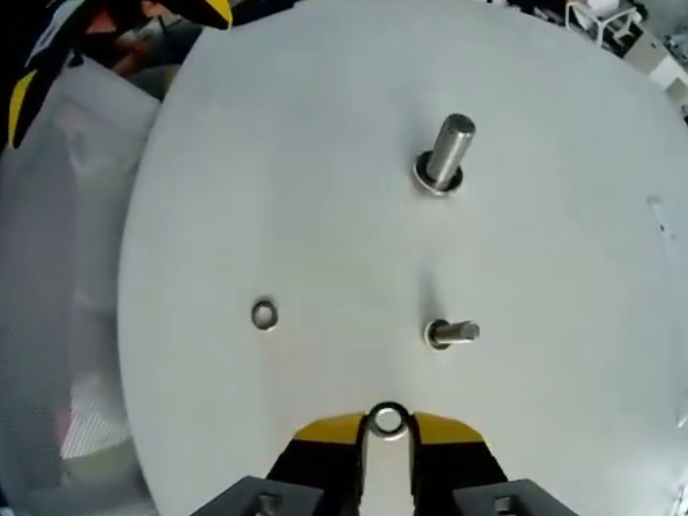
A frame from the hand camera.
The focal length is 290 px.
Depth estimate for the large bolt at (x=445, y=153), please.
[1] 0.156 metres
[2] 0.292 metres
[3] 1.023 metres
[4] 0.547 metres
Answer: 1
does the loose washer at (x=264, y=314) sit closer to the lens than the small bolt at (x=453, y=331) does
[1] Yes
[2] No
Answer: 2
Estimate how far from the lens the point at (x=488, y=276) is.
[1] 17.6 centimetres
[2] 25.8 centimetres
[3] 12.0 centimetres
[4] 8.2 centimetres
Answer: 1
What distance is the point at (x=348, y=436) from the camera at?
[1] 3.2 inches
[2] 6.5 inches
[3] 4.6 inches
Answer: 1
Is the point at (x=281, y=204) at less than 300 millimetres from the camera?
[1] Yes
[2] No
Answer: 1
